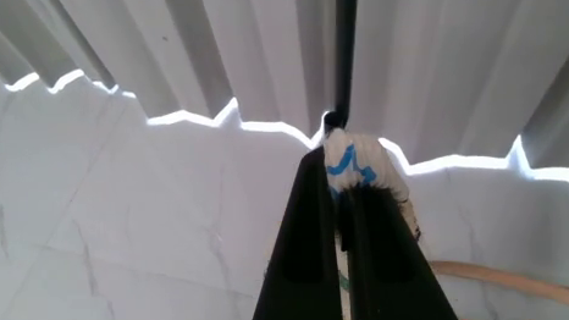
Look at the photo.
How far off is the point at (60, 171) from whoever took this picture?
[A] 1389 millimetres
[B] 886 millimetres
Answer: [A]
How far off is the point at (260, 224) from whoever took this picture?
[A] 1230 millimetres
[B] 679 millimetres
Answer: [A]
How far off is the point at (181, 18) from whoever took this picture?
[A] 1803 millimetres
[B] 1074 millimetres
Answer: [B]
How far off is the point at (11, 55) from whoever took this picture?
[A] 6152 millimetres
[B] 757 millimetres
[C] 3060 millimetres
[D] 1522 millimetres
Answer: [D]
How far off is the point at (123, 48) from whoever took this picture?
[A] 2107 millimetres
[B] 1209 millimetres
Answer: [B]
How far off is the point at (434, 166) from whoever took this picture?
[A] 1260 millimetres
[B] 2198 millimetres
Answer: [A]
